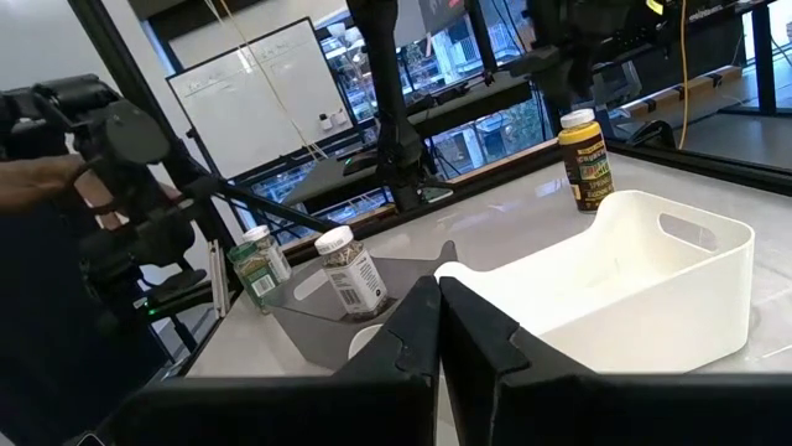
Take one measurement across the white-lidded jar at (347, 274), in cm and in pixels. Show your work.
Physical size: about 4.4 cm
Edge pixels: (330, 283), (372, 262)
Apparent size = sqrt((372 - 330)^2 + (283 - 262)^2) = 47 px
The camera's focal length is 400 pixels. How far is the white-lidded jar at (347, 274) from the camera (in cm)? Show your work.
Depth = focal length * physical size / apparent size = 400 * 4.4 / 47 = 37.4 cm
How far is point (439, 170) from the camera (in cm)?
102.4
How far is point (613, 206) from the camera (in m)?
0.36
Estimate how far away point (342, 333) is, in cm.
35.3
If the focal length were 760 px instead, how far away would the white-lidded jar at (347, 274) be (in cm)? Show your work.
Depth = focal length * physical size / apparent size = 760 * 4.4 / 47 = 71.1 cm
